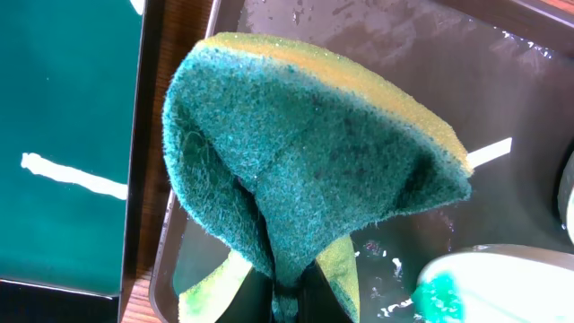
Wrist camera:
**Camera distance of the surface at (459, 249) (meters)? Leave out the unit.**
0.225

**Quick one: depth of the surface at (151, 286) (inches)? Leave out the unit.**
8.5

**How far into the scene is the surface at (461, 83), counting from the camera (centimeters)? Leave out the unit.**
17.8

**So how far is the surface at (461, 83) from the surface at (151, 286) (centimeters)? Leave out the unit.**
25.6

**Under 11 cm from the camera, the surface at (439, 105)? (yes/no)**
no

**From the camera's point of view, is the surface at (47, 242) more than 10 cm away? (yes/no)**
yes

